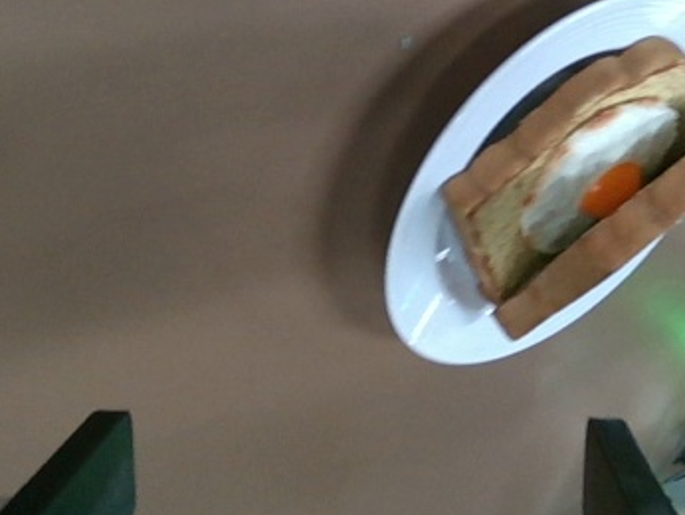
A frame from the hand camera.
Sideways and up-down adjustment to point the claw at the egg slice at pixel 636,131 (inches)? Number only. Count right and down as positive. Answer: (4.4, -2.5)
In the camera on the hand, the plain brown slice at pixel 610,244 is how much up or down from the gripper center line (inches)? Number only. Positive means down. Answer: -0.7
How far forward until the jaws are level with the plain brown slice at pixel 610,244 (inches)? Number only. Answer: 6.0
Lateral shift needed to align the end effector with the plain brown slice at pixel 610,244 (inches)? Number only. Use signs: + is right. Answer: 3.7
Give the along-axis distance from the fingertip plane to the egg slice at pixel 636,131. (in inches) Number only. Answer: 7.4
